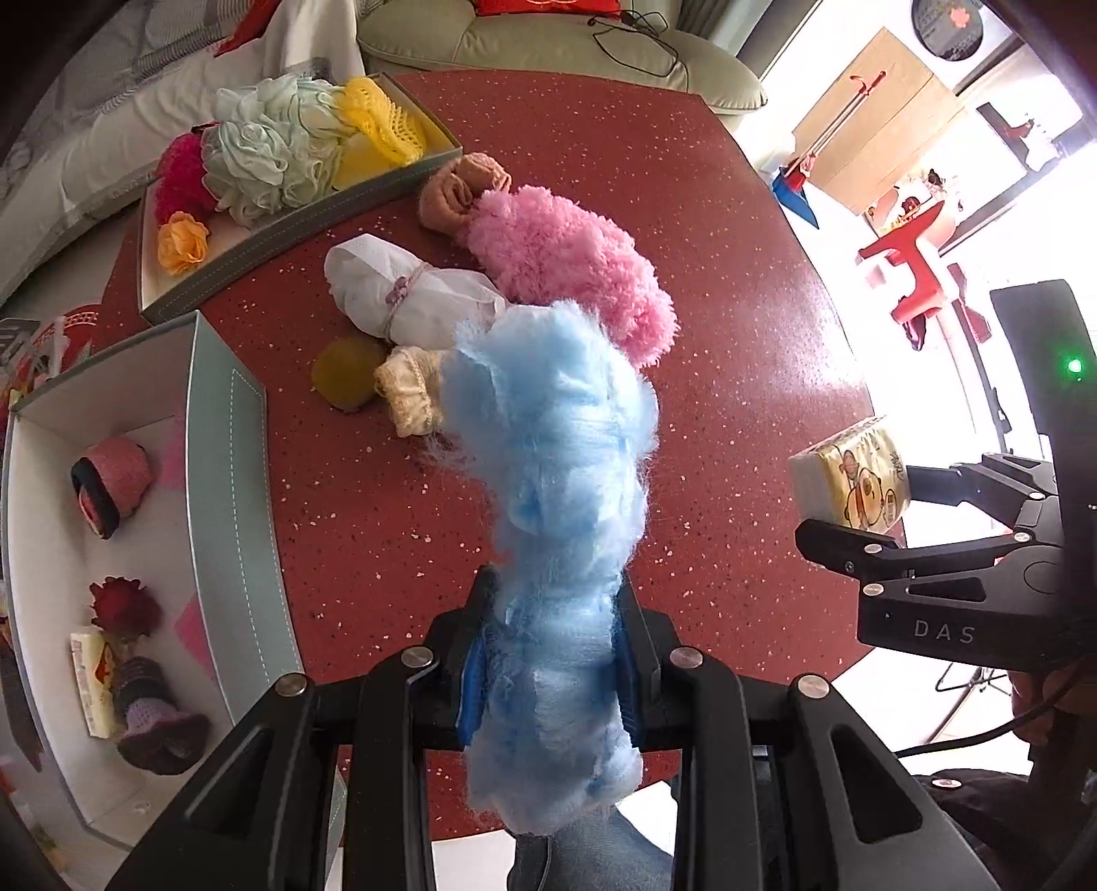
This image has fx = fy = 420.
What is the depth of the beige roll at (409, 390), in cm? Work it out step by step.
True span ≈ 4.6 cm
Edge pixels: (406, 437), (412, 346)
Span in the image = sqrt((412 - 406)^2 + (437 - 346)^2) = 91 px
Depth = focal length * true span / span in the image = 420 * 4.6 / 91 = 21.2 cm
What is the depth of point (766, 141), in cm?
104.2
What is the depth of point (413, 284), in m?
0.215
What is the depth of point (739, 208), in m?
0.373
